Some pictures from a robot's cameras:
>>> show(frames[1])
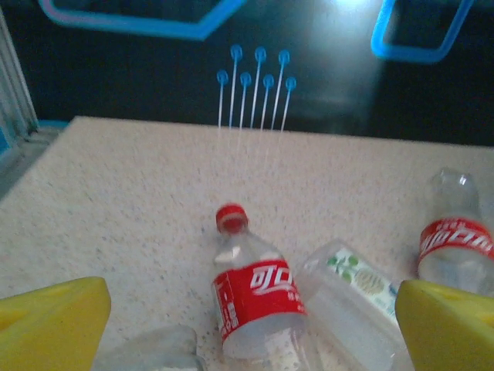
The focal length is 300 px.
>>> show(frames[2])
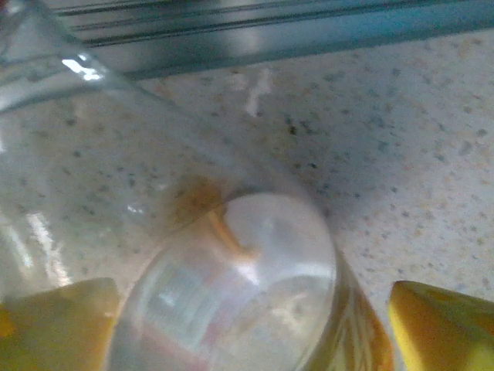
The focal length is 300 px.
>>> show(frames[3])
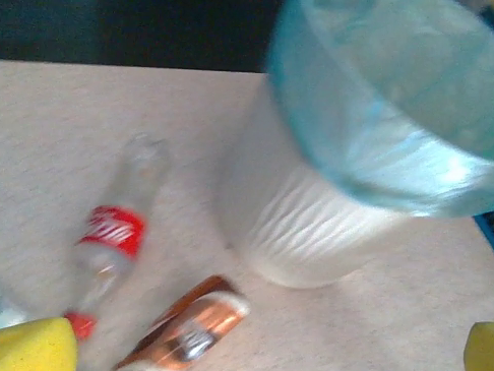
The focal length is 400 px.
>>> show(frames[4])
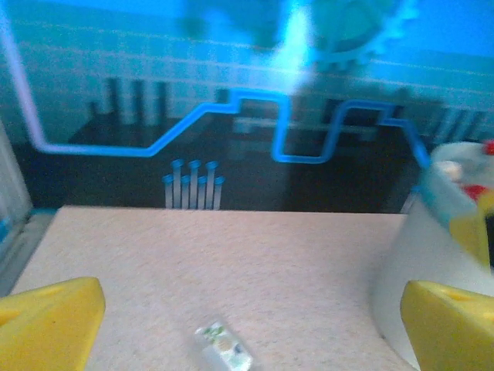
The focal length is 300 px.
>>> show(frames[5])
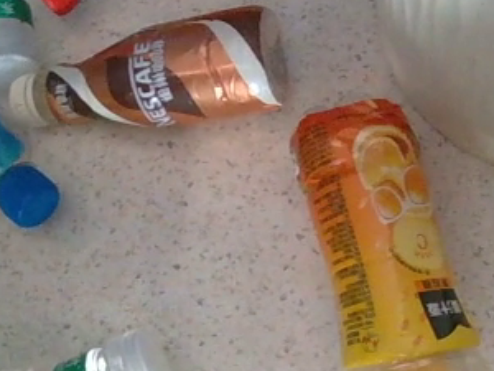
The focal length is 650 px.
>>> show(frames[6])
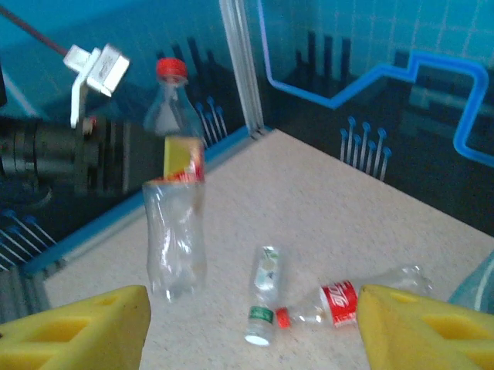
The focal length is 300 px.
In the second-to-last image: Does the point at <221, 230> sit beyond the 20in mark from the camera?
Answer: No.
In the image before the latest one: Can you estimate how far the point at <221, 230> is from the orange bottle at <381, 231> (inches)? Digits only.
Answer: 4.3
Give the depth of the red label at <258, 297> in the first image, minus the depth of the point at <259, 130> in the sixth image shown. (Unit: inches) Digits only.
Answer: -29.3
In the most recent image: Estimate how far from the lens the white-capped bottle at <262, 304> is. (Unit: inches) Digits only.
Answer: 19.2
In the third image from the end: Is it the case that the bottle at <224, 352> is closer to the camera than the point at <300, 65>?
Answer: Yes.
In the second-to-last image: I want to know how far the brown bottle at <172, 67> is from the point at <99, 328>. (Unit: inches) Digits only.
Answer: 5.9
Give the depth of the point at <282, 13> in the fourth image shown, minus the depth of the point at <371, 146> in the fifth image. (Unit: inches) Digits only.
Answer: 7.8
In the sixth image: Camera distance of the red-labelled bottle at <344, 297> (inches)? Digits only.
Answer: 17.9
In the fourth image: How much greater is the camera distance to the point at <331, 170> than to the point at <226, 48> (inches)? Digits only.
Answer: 7.0
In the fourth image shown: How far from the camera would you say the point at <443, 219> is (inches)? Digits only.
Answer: 14.0
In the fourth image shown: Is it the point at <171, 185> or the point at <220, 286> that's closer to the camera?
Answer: point at <220, 286>
